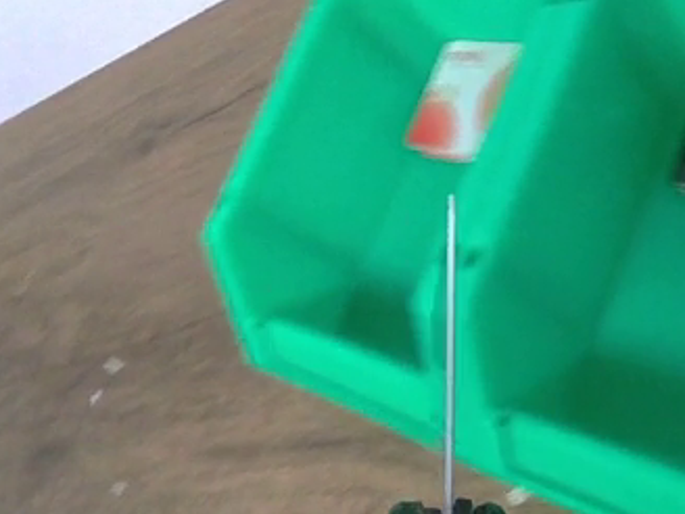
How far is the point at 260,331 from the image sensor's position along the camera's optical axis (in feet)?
1.09

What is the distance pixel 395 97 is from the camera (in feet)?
1.17

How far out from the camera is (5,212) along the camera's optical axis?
2.021 ft

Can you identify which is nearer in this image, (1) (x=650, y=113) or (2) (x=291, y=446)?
(1) (x=650, y=113)

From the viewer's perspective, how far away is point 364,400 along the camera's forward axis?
30.0 cm

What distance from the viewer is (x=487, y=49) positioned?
1.160 feet

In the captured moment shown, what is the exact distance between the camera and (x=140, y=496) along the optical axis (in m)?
0.41

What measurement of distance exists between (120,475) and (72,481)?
0.04 meters

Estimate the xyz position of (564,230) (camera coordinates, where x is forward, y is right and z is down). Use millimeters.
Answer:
(252, 71, -8)

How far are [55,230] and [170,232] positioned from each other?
12.4cm

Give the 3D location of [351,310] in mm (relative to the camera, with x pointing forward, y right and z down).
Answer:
(360, 5, 23)

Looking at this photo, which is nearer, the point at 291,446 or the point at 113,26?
the point at 291,446

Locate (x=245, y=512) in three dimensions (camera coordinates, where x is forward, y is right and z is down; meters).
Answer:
(0.362, -0.042, 0.112)

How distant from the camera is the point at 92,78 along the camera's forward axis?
23.95 inches

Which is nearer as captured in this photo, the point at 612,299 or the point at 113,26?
the point at 612,299

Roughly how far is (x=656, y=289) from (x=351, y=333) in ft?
0.44

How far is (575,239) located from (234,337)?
0.20 meters

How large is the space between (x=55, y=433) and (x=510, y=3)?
33.9cm

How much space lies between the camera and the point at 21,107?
2.175 feet

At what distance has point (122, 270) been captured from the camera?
1.616ft

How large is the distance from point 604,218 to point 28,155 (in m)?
0.48

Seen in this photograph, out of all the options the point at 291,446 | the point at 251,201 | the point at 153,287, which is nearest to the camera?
the point at 251,201

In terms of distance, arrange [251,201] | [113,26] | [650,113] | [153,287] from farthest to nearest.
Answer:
[113,26] > [153,287] > [251,201] > [650,113]
